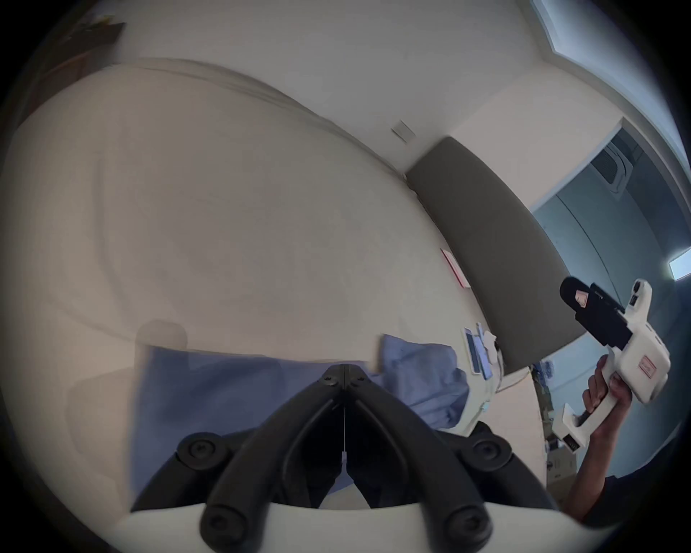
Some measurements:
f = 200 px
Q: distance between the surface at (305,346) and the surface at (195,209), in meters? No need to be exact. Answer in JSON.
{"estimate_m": 0.22}
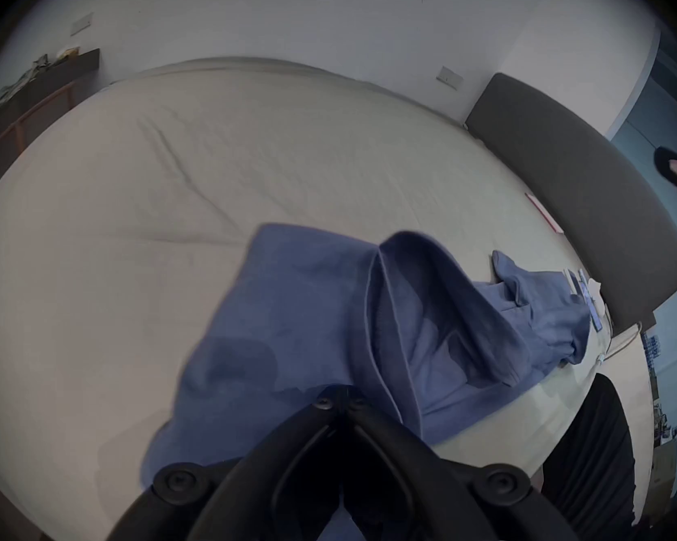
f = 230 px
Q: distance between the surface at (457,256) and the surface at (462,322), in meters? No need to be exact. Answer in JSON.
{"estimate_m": 0.10}
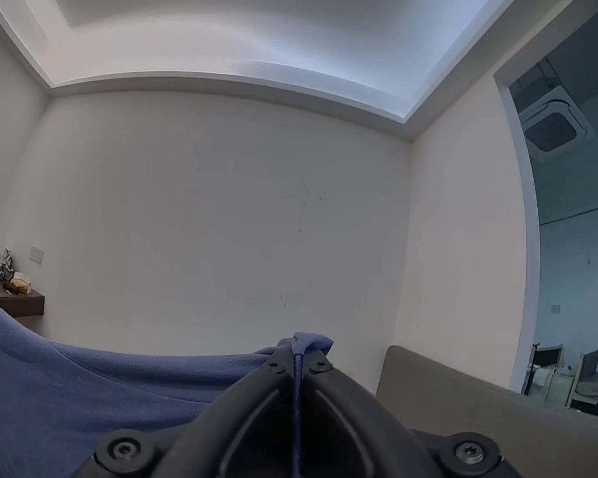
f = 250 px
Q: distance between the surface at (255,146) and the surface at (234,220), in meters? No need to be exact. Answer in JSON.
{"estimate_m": 0.48}
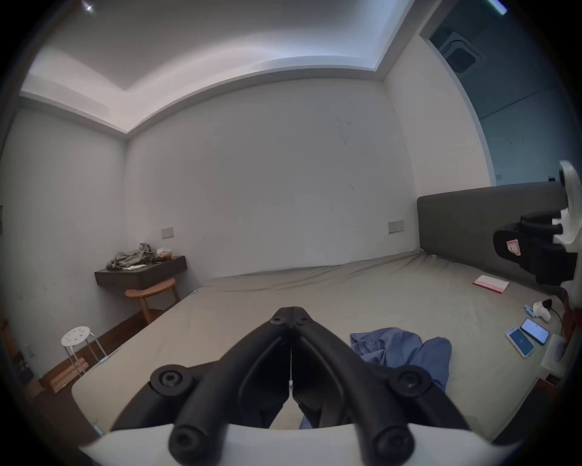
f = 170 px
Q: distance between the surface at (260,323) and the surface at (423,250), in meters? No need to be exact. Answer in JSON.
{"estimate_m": 1.53}
